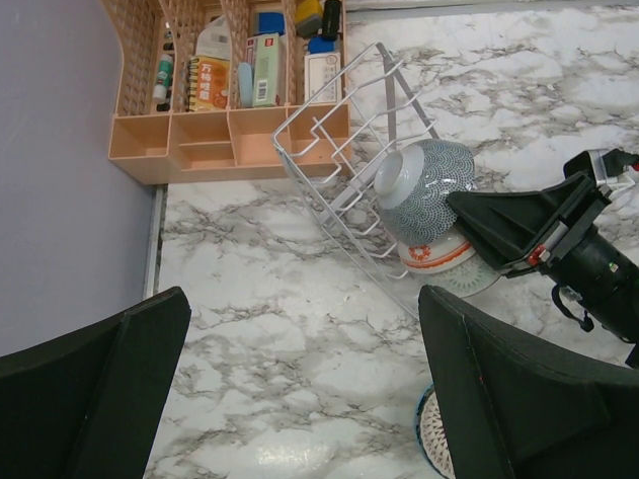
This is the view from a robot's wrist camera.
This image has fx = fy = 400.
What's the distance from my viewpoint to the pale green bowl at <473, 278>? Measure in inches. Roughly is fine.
Around 16 inches
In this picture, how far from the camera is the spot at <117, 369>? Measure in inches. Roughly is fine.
Around 4 inches
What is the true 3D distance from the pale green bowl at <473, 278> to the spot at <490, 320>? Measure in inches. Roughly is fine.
Around 13 inches
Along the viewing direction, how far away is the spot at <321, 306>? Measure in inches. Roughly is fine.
Around 21 inches
